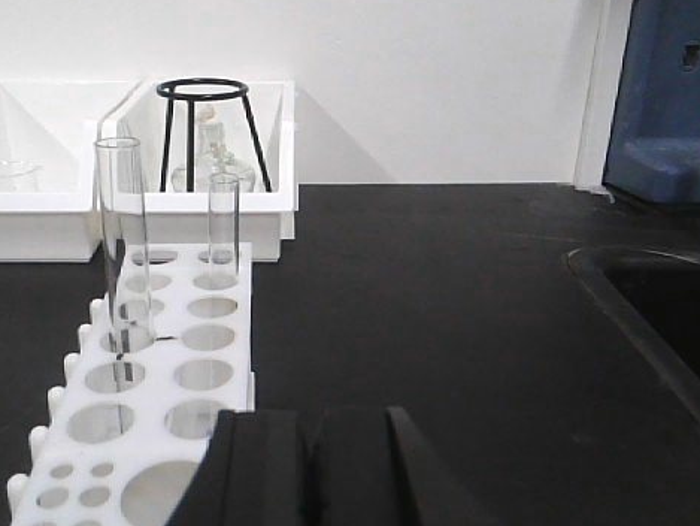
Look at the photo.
Check whether the spot at pixel column 193, row 20 lies at a greater depth than the spot at pixel column 424, row 434.
Options: No | Yes
Yes
Check whether the spot at pixel column 681, row 287 lies at a greater depth than the spot at pixel column 600, row 392.
Options: Yes | No
Yes
Check whether the spot at pixel column 400, row 97 lies at a greater depth than the spot at pixel column 587, row 393.
Options: Yes | No
Yes
What depth would a depth sensor at the camera report for the spot at pixel column 441, row 241?
Options: 0.674 m | 1.353 m
0.674 m
If I drew a straight line from the spot at pixel column 681, row 287 to the spot at pixel column 441, row 241, how long would it be?
Options: 0.796 m | 0.201 m | 1.583 m | 0.400 m
0.201 m
